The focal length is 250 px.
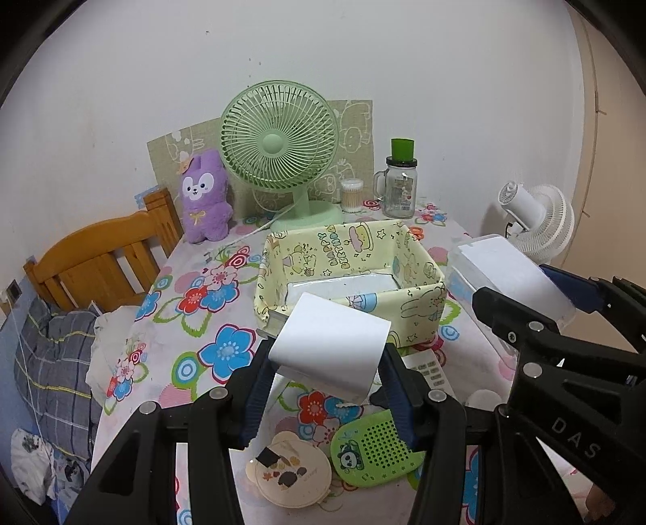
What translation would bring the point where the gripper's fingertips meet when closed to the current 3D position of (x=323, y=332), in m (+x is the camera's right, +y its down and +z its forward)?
(-0.001, -0.013, -0.024)

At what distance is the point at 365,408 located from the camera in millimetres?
238

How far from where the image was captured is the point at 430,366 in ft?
0.807

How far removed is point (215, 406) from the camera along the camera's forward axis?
0.212 feet

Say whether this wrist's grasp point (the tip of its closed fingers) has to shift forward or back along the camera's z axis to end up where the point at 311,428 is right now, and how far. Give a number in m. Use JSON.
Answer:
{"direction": "forward", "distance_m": 0.095}

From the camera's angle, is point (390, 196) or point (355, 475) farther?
point (390, 196)

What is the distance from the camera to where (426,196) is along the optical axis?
68.8 centimetres

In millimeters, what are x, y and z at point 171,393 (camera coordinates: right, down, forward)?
(-200, 144, 256)

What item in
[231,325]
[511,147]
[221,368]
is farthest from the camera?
[511,147]

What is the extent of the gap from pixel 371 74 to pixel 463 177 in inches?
16.90

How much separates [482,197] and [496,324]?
2.751ft

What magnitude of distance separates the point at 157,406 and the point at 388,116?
0.704 metres

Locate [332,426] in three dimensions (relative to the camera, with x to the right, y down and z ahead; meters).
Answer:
(0.007, 0.148, 0.225)

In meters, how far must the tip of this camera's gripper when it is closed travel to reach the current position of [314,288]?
0.250

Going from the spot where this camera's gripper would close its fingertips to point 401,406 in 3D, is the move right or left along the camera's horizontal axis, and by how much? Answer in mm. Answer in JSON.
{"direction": "right", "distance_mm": 26}

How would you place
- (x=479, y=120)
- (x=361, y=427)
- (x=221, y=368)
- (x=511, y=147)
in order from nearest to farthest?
(x=361, y=427) → (x=221, y=368) → (x=479, y=120) → (x=511, y=147)

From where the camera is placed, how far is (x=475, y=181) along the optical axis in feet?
2.193

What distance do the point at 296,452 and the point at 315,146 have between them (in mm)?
429

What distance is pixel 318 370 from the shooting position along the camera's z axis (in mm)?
95

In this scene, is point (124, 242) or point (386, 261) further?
point (124, 242)

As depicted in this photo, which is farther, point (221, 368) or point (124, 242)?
point (124, 242)

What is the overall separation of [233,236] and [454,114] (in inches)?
27.84

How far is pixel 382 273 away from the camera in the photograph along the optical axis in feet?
1.267

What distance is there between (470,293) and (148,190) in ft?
2.502

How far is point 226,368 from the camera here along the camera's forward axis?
28.8 cm

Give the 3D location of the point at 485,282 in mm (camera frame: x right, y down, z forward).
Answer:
(87, 0, 115)

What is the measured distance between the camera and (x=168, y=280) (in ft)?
1.477
